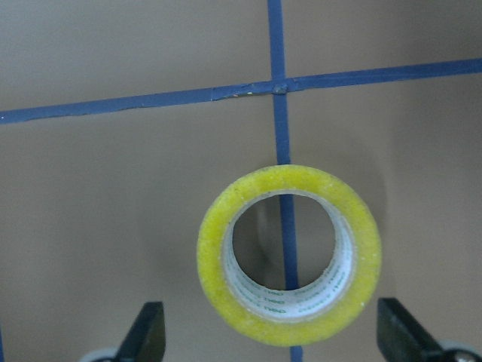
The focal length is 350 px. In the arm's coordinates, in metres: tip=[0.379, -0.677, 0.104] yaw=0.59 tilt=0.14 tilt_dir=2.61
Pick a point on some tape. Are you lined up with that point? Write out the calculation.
Tape: at (303, 316)
Spot straight below the gripper: (268, 262)
Offset right in the image ≈ 0.021 m
Offset up in the image ≈ -0.025 m
Image right, in the arm's axes = (cos(yaw), sin(yaw)) = (cos(0.59), sin(0.59)) = (0.831, 0.556)
Image up, in the arm's axes = (-sin(yaw), cos(yaw)) = (-0.556, 0.831)
Move = offset right · image right + offset up · image up = 0.021 · (0.831, 0.556) + (-0.025) · (-0.556, 0.831) = (0.031, -0.009) m
Target = tip + move = (0.379, -0.677) + (0.031, -0.009) = (0.410, -0.686) m
Length of the move = √(0.031² + (-0.009)²) = 0.032 m
Lined up (within 0.02 m)? 0.032 ≥ 0.02, so no
